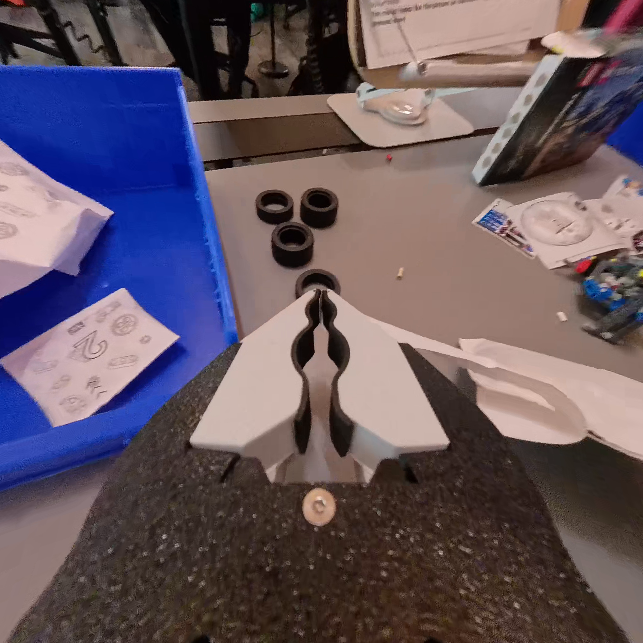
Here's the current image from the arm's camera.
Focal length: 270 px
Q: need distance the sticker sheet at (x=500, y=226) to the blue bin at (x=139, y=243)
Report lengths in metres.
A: 0.421 m
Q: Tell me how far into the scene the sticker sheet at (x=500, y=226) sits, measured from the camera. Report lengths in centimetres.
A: 34.8 cm
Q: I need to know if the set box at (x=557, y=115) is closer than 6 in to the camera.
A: no
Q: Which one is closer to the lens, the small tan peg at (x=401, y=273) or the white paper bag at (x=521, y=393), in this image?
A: the white paper bag
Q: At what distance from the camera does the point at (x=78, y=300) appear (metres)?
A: 0.229 m
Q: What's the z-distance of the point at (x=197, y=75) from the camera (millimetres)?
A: 564 mm
